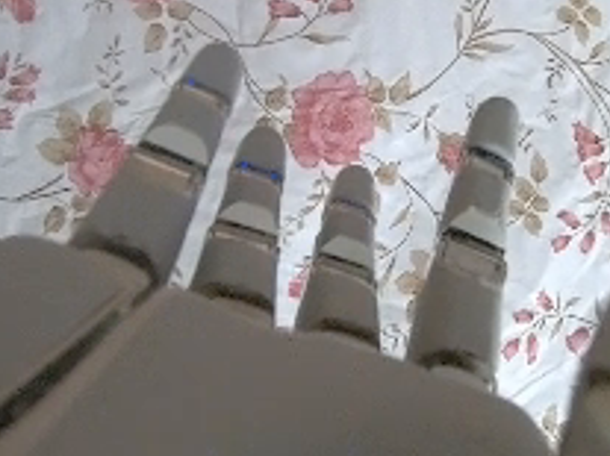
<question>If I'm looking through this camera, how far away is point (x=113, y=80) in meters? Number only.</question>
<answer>0.587</answer>
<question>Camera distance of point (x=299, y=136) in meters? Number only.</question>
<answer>0.584</answer>
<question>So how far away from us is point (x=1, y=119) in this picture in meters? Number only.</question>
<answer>0.585</answer>
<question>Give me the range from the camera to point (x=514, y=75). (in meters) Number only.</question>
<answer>0.588</answer>
